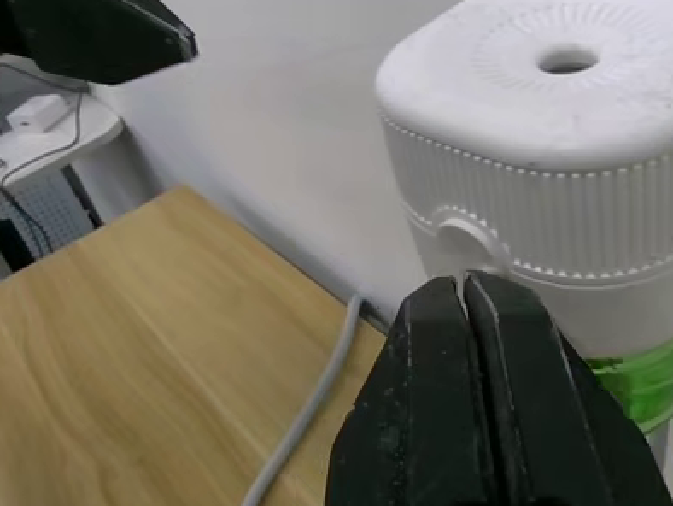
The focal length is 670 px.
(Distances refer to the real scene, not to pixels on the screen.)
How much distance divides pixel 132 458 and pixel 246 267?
16.0 centimetres

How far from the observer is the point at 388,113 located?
0.105 metres

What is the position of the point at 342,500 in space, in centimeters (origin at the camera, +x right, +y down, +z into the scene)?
(0.1, 2.3, 6.2)

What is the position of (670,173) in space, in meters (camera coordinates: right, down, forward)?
(0.043, -0.010, 0.081)

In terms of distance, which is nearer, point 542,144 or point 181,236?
point 542,144

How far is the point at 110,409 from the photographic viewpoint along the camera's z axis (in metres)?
0.429

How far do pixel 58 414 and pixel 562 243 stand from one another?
1.364 ft

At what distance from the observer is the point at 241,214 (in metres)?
0.595

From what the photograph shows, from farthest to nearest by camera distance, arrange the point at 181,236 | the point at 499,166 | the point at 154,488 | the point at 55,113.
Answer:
the point at 55,113 > the point at 181,236 > the point at 154,488 > the point at 499,166

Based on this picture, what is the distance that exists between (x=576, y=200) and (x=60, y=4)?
0.129 m

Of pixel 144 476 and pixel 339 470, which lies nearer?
pixel 339 470

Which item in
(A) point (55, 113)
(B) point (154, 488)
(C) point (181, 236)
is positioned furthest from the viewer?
(A) point (55, 113)

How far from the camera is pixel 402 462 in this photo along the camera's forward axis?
61 millimetres

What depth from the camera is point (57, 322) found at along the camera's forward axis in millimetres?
512

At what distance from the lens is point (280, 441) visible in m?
0.370

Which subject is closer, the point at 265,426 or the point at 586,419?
the point at 586,419

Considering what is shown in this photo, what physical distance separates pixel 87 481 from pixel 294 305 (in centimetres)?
15.9

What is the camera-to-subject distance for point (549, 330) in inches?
2.89

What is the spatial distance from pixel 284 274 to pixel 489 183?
40.2 centimetres

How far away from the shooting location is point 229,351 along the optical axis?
0.441 meters

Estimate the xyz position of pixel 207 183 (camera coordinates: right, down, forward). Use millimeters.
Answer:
(-119, -65, 634)

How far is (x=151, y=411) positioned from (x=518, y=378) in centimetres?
38.3

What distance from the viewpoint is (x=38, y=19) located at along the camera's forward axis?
0.163 meters
